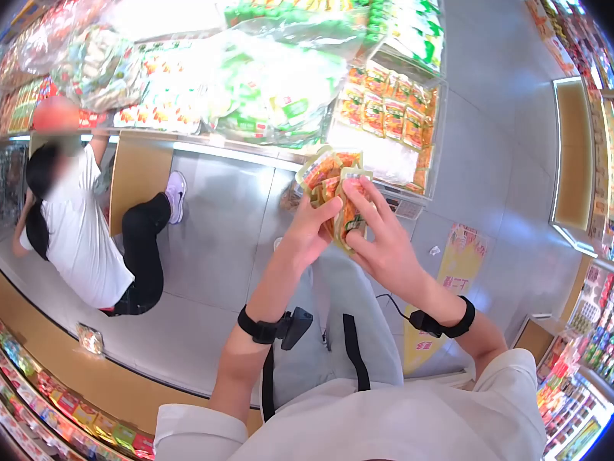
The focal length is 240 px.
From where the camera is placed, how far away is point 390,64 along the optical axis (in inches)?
17.41

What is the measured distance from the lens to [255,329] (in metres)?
0.295

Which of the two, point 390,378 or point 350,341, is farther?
point 350,341

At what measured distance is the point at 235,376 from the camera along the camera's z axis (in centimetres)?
26.7

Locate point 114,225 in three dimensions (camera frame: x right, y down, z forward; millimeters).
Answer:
(-665, -20, 616)

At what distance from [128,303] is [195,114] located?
0.754 meters

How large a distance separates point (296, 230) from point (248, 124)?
0.790ft

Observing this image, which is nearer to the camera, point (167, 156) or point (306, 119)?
point (306, 119)

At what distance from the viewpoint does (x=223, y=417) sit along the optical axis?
190 millimetres

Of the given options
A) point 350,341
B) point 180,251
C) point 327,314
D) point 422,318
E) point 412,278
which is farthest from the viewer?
point 180,251

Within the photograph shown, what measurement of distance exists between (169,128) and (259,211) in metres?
0.766

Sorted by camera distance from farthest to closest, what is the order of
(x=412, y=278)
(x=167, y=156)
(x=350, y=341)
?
(x=167, y=156), (x=350, y=341), (x=412, y=278)

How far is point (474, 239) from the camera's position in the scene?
137.6cm

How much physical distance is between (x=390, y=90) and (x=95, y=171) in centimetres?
97.4

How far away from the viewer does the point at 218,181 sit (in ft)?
3.584

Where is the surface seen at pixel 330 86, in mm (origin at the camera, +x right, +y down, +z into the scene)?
(43, -258, 368)

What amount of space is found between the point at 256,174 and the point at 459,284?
5.148ft

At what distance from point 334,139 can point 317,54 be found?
0.631ft

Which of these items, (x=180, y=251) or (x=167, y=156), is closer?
(x=167, y=156)

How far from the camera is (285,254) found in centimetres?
29.7

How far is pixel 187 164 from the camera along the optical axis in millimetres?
1033

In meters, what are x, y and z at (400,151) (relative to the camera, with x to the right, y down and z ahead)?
(0.224, -0.187, 0.510)

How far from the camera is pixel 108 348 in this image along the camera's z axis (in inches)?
49.36
